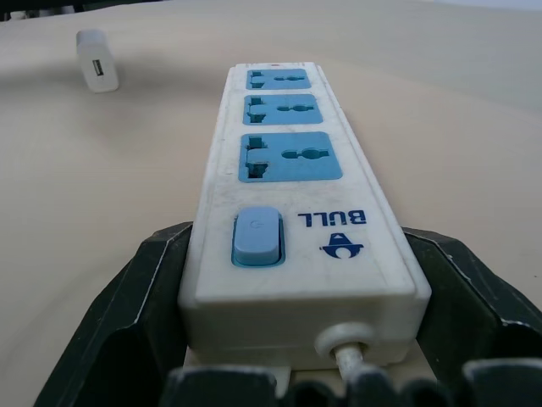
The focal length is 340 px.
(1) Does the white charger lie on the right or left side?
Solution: Left.
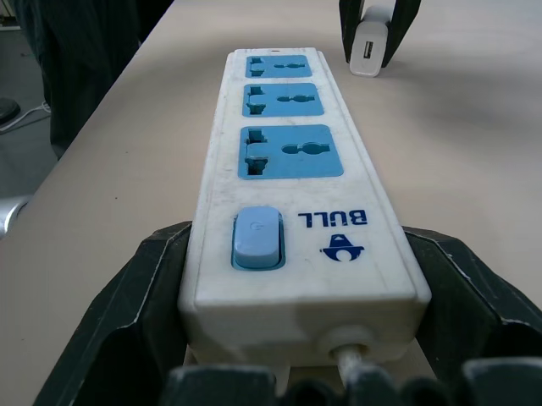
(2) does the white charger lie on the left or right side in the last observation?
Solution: Right.
